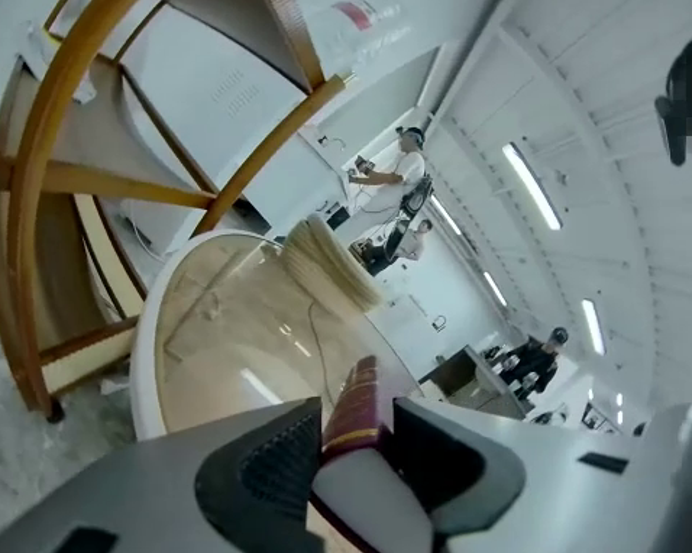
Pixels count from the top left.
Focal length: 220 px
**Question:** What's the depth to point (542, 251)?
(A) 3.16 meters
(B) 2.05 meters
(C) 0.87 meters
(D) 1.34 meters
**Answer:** (A)

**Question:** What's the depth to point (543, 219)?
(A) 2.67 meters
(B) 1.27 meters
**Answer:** (A)

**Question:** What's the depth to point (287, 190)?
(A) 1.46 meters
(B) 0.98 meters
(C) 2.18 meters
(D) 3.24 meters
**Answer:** (A)

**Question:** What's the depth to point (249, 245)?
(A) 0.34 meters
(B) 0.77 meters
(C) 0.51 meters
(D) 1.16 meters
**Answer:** (A)

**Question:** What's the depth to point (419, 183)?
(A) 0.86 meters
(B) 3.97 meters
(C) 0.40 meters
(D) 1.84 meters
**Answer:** (D)

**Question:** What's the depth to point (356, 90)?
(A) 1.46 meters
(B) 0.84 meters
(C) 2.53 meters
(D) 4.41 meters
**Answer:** (A)

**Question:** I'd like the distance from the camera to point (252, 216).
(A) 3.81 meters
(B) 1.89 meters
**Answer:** (B)

